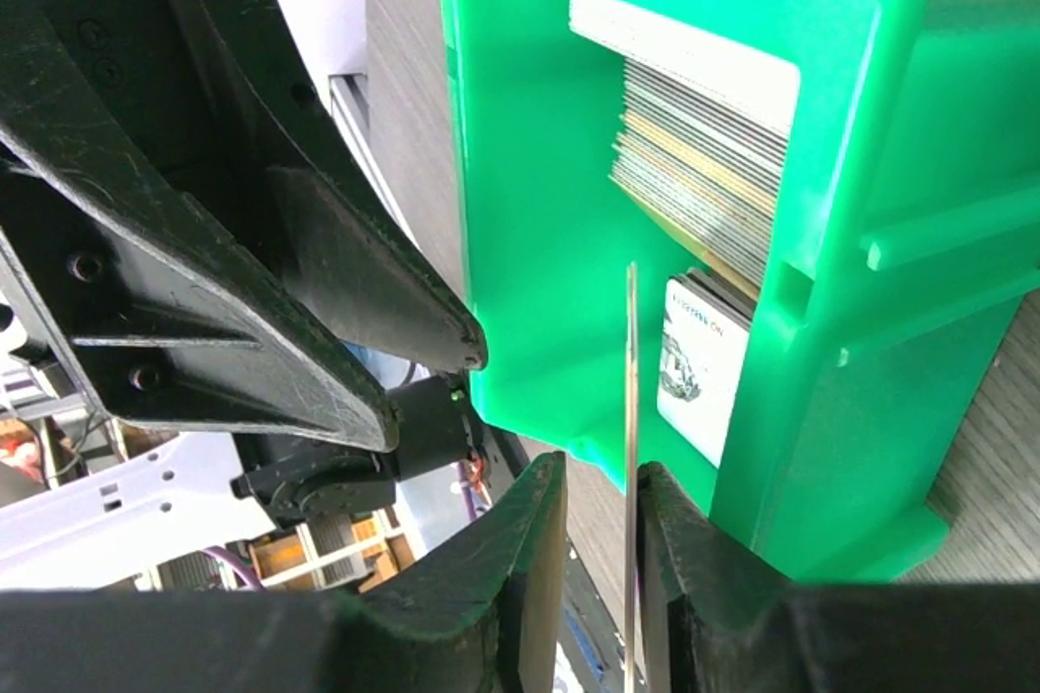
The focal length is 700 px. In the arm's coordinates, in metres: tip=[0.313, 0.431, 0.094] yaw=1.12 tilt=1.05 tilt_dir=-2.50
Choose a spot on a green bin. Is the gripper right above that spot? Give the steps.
Green bin: at (842, 396)
Going straight down, the gripper lands at: (852, 380)
Gap right in the picture ≈ 0.046 m
Gap up in the picture ≈ 0.033 m (as if seen from straight overhead; perspective puts the point's pixel below the landing spot)
Picture right, in the arm's axes = (cos(yaw), sin(yaw)) = (cos(1.12), sin(1.12)) = (0.436, 0.900)
Picture up, in the arm's axes = (-sin(yaw), cos(yaw)) = (-0.900, 0.436)
Move = gap right * picture right + gap up * picture up = 0.046 * (0.436, 0.900) + 0.033 * (-0.900, 0.436) = (-0.010, 0.056) m
Target = tip + move = (0.313, 0.431) + (-0.010, 0.056) = (0.303, 0.487) m
Distance to move = sqrt((-0.010)^2 + 0.056^2) = 0.057 m
Lined up (within 0.02 m)? 0.057 >= 0.02, so no
